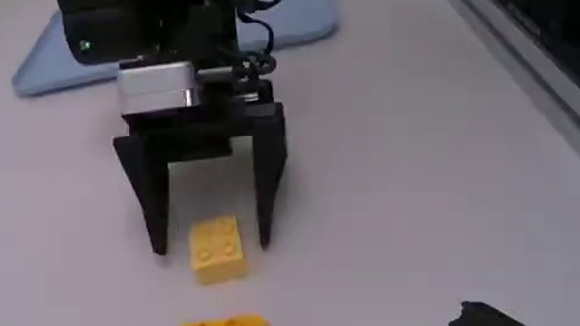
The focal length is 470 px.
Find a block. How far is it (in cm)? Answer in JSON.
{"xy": [214, 239], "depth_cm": 29.7}
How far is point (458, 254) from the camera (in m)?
0.277
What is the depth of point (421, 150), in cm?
34.6
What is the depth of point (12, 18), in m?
0.755
